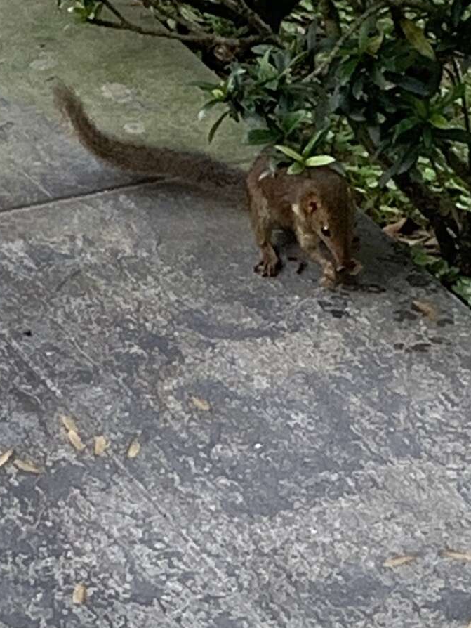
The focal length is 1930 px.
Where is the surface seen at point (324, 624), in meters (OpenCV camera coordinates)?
(0.17, 0.58, 3.60)

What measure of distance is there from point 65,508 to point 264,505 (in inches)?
15.8

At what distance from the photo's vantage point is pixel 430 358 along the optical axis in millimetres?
4365

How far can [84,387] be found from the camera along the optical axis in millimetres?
4246

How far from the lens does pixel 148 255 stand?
4.71 meters

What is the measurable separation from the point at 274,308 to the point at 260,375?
0.95 ft

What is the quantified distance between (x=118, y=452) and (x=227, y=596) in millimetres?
503

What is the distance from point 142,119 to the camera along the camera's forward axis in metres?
5.28

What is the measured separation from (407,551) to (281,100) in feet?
3.92

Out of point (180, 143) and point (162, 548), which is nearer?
point (162, 548)

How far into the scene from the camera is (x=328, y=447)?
407 cm

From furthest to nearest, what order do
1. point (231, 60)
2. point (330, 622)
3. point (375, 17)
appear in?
point (231, 60) > point (375, 17) > point (330, 622)

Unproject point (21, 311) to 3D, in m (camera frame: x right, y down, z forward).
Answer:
(-0.50, -0.01, 4.49)

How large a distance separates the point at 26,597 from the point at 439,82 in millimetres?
1604

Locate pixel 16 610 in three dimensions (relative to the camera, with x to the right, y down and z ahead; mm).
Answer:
(-409, 553, 3601)

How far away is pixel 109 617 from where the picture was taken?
359cm

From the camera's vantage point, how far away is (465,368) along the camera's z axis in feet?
14.2

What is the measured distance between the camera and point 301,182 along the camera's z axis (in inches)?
177

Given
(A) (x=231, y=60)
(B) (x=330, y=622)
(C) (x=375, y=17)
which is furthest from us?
(A) (x=231, y=60)

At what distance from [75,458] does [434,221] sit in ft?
3.97

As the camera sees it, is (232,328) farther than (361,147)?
No

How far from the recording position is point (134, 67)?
18.3ft

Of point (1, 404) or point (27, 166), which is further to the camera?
point (27, 166)
